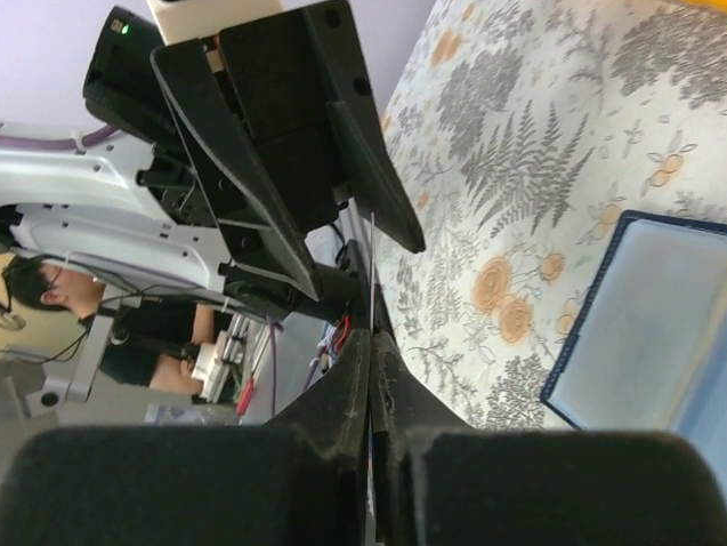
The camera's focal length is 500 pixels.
<question>Find the distance between the spot at (543, 240) and the camera.</question>
<answer>approximately 294 mm</answer>
<question>Where along the depth axis is the spot at (338, 167), counting from the camera?</question>
<answer>approximately 251 mm</answer>
<question>How much is the distance from the spot at (543, 240) to the spot at (338, 167)?</question>
<answer>approximately 133 mm</answer>
<question>The spot at (471, 350): how much farther than the spot at (711, 181)?</question>
<answer>approximately 127 mm</answer>
<question>I want to know how far the spot at (73, 175) is from the camera.</question>
<answer>approximately 370 mm</answer>
<question>Could you work out the distance between the spot at (711, 181) and the spot at (300, 409)?</question>
<answer>approximately 207 mm</answer>
